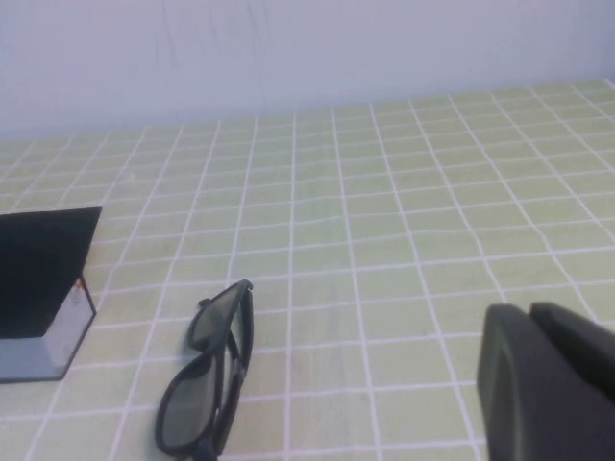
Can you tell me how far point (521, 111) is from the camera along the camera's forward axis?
0.69 m

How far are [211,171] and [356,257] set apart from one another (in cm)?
22.8

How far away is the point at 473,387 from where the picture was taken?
0.34m

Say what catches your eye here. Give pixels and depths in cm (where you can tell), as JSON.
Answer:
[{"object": "case", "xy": [43, 283], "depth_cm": 39.2}, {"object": "glasses", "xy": [207, 378]}]

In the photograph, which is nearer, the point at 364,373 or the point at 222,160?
the point at 364,373

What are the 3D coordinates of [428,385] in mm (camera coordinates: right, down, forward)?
(75, 87, 341)

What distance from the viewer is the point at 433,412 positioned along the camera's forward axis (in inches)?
12.74

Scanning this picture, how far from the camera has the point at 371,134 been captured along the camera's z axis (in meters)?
0.67

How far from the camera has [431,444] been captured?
0.31 metres

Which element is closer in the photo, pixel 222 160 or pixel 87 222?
pixel 87 222

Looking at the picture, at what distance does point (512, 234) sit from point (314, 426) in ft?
0.80

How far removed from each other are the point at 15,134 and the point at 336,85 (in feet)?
1.37

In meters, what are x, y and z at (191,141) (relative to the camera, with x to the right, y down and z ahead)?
(-0.129, -0.114, 0.693)

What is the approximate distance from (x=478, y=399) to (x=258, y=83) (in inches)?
20.46

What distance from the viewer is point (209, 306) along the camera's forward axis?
0.40 meters

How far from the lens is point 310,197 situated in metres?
0.55

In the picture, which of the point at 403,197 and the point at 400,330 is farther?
the point at 403,197

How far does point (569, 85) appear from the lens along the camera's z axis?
748mm
